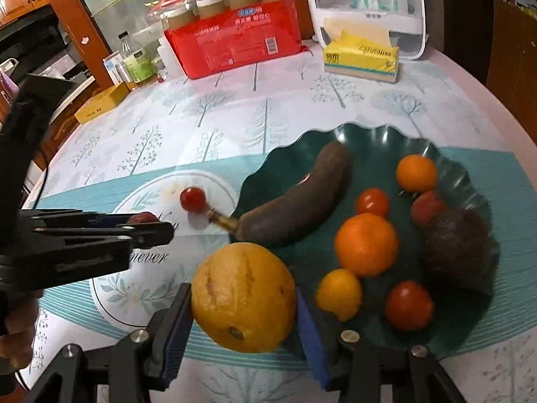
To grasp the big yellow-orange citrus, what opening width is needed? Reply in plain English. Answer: Looks like 4.9 cm.
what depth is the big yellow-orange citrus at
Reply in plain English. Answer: The big yellow-orange citrus sits about 10.0 cm away.
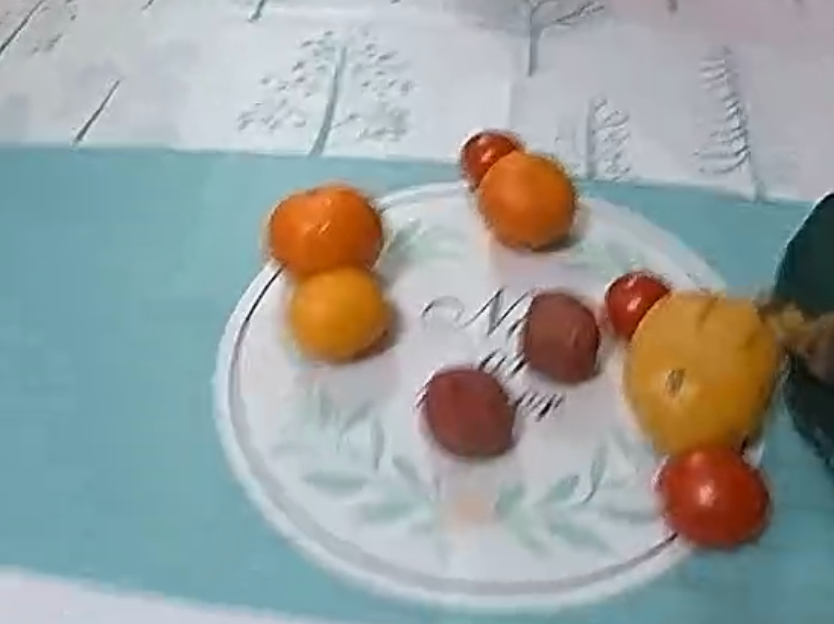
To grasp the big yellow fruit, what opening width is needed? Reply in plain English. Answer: Looks like 5.1 cm.
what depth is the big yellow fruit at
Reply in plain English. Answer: The big yellow fruit sits about 28.5 cm away.
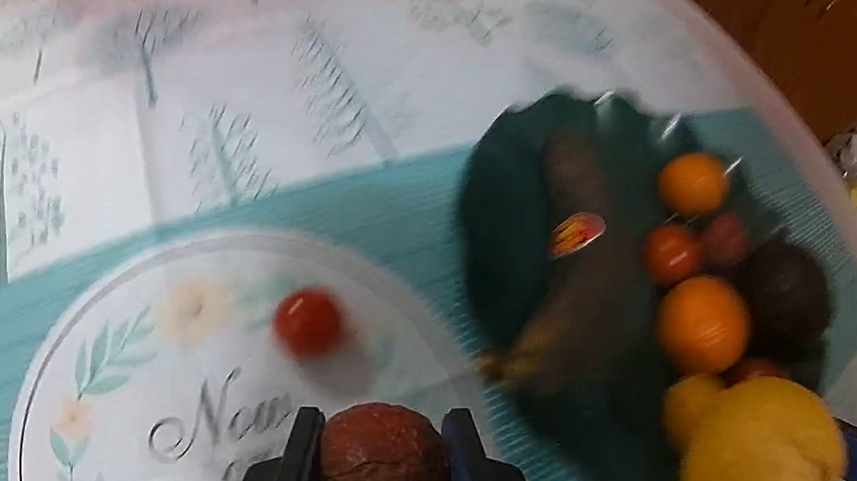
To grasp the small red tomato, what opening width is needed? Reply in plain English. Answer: Looks like 2.8 cm.
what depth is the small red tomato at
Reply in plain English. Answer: The small red tomato sits about 17.7 cm away.
